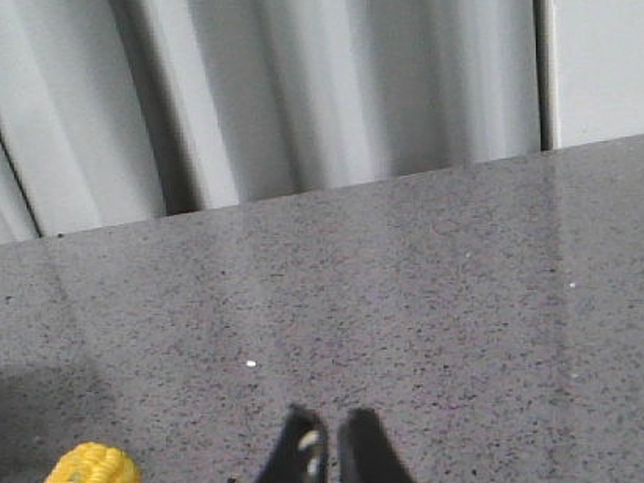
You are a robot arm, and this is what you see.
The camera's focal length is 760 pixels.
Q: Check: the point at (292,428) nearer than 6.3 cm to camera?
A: no
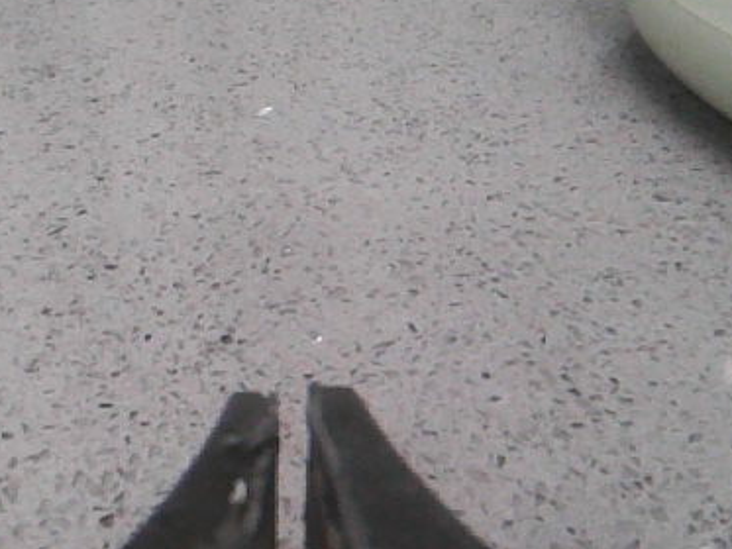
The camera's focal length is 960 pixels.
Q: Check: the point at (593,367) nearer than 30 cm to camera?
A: yes
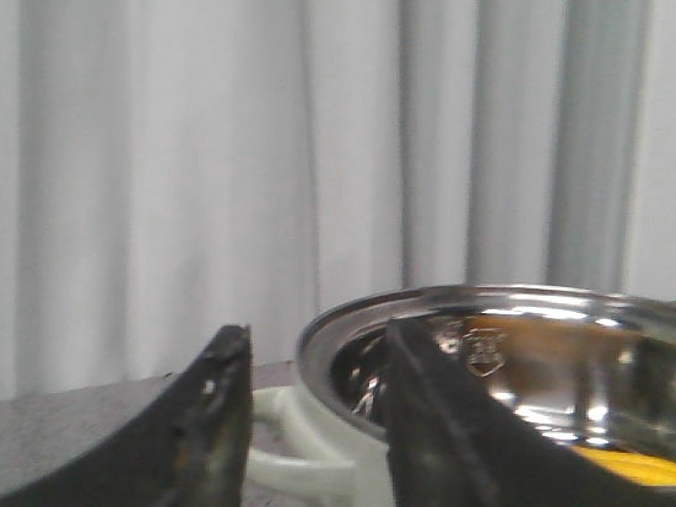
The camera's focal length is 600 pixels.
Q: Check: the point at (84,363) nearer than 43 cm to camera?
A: no
